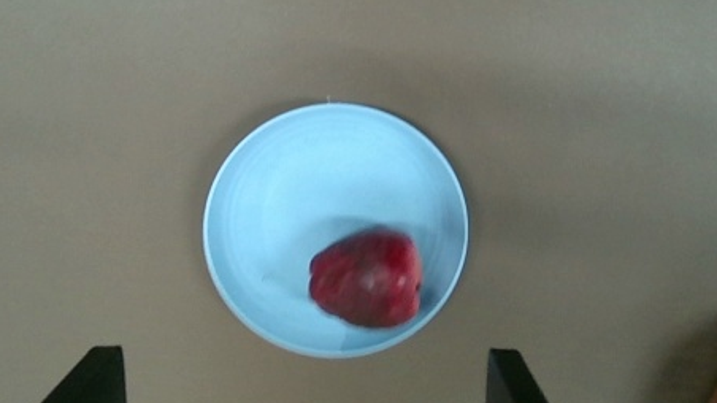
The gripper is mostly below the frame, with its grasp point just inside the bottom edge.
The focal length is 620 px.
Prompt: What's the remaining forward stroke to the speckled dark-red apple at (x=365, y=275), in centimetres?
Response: 26.6 centimetres.

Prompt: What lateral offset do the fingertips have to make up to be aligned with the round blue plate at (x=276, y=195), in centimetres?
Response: My estimate is 4.3 centimetres left.

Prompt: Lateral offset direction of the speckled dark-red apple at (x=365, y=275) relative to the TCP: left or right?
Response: Right, as far as I can tell.

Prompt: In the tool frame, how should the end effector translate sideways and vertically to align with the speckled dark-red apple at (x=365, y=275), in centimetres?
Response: Move 2.5 centimetres right and 4.8 centimetres down.

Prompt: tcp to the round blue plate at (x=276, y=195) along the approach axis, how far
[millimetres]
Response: 313 millimetres.

